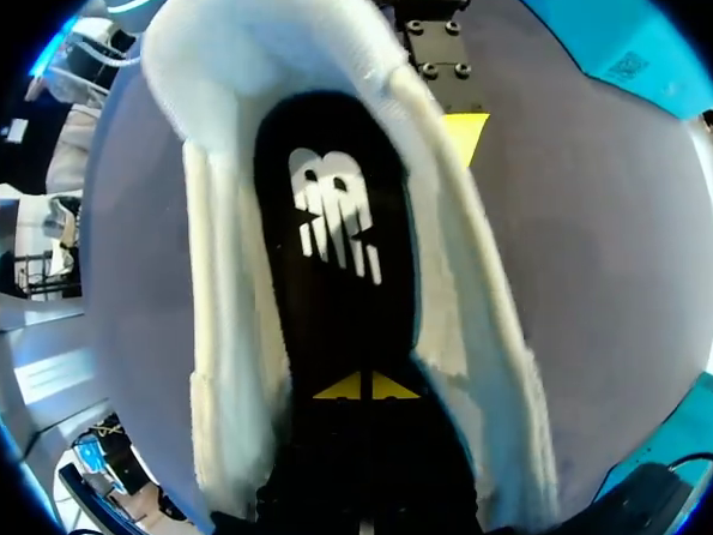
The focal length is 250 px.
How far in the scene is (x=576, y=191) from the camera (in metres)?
0.109

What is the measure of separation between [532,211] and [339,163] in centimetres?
10.9

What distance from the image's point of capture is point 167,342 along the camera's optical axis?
0.523 ft

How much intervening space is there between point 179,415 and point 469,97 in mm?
299

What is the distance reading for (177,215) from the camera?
0.504ft

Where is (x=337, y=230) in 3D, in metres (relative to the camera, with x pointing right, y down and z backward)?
(-0.008, -0.015, -0.101)

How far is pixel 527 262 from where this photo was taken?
117 millimetres

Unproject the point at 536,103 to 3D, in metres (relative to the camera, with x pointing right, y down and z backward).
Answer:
(0.119, -0.113, -0.111)

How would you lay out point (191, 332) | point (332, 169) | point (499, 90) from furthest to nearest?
point (191, 332) > point (499, 90) > point (332, 169)

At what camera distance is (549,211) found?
11.4 cm

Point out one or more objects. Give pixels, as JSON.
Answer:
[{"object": "black insole", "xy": [333, 272]}, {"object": "white collar", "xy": [213, 296]}]

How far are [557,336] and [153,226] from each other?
30.7cm

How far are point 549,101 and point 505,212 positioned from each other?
4.07 inches

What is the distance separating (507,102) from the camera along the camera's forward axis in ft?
0.376

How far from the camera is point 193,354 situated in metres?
0.154

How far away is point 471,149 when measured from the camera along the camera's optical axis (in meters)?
0.073

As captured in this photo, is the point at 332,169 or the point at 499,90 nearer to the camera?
the point at 332,169

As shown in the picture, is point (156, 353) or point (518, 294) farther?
point (156, 353)
